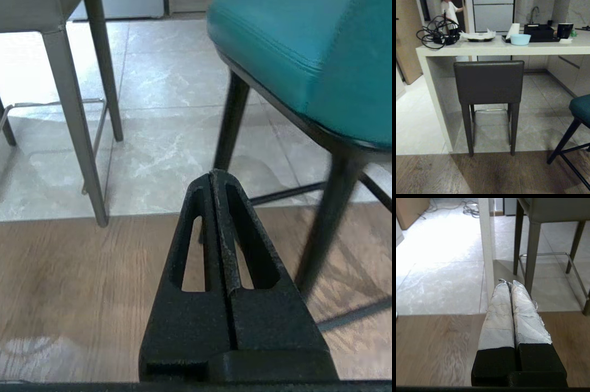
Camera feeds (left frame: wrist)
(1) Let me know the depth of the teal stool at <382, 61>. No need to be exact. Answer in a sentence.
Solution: From the viewpoint of this photo, the teal stool at <382, 61> is 29 cm away.
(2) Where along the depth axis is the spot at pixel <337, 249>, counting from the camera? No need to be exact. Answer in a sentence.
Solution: The estimated depth of the spot at pixel <337, 249> from the camera is 93 cm.
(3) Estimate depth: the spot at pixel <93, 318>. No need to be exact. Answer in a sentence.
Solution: The scene depth at the spot at pixel <93, 318> is 78 cm.
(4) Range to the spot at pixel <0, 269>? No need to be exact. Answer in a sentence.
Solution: The camera is separated from the spot at pixel <0, 269> by 86 cm.
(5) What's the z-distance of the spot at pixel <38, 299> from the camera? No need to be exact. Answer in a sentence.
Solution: By my estimate, the spot at pixel <38, 299> is 81 cm from the camera.
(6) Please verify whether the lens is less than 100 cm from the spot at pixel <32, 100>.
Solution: No
